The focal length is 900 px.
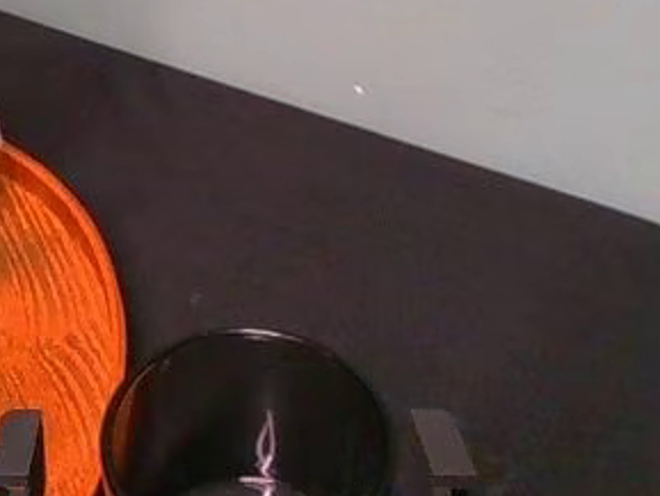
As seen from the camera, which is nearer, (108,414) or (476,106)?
(108,414)

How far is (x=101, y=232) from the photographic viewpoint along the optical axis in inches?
14.07

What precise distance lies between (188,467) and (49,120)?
0.23 metres

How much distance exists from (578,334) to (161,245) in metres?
0.16

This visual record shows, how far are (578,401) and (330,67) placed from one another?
0.655 feet

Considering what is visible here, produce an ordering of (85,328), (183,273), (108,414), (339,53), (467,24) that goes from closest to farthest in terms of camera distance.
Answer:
(108,414) < (85,328) < (183,273) < (467,24) < (339,53)

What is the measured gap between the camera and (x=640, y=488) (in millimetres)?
281

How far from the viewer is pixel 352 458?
0.24m

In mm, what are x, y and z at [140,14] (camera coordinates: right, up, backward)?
(-103, 126, -472)

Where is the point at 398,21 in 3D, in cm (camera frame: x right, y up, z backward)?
(3.0, 10.0, -39.9)

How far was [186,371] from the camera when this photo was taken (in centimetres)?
23.5

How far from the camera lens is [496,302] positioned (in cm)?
34.0

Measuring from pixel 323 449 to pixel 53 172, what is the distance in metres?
0.20

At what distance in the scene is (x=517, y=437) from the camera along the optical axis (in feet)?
0.95

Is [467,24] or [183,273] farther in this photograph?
[467,24]

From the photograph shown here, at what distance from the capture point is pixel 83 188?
1.247 feet

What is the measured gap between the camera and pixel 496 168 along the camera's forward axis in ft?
1.36

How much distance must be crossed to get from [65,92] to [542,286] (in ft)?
0.83

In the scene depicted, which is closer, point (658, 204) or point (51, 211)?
point (51, 211)

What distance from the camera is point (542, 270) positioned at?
356 millimetres

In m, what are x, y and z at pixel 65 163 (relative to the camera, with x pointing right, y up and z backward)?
(-0.120, 0.038, -0.396)

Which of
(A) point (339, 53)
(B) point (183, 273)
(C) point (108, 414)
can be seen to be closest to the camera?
(C) point (108, 414)

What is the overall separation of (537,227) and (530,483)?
128 millimetres
